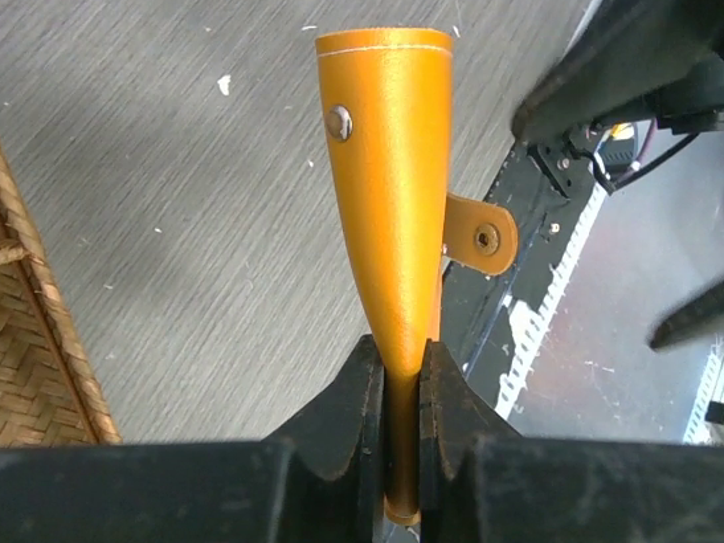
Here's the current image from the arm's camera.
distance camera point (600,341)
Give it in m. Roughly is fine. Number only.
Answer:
0.54
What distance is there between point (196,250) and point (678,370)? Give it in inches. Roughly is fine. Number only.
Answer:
23
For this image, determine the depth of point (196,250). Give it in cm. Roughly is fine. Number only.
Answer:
30
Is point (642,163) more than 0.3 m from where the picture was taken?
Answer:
Yes.
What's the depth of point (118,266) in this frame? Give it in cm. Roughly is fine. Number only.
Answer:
28
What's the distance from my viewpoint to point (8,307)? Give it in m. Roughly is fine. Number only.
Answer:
0.25
